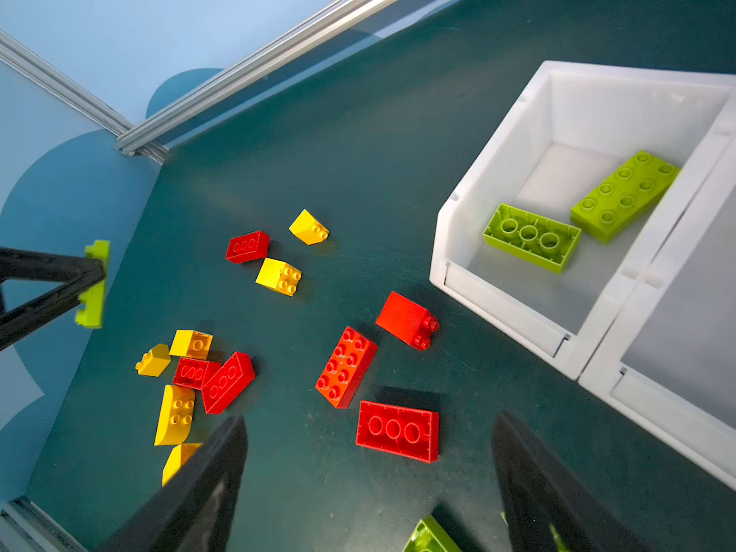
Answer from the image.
The red brick located at (x=395, y=430) is how far from the camera? Estimated at 261 mm.
What's farther from the viewpoint: point (x=157, y=201) or the end bin located at (x=506, y=306)? Looks like point (x=157, y=201).
Need the closer of point (x=426, y=364) and point (x=653, y=496) to the camera. Point (x=653, y=496) is in front.
